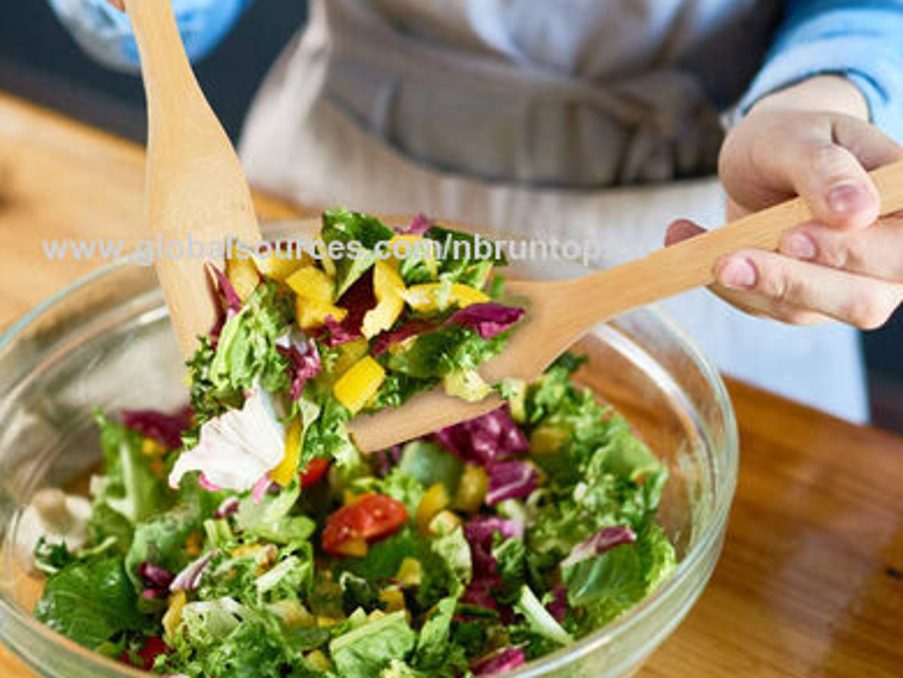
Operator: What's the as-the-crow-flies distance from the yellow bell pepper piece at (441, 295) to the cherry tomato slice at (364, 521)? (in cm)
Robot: Around 8.2 centimeters.
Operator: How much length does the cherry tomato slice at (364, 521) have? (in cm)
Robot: Around 2.8 centimeters.
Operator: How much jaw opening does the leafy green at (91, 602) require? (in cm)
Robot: Around 3.0 centimeters.
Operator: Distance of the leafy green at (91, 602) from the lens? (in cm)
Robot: Around 56.9 centimeters.
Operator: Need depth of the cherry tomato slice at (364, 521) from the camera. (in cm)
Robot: Around 58.9 centimeters.
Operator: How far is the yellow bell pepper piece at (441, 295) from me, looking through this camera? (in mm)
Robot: Around 560 millimeters.
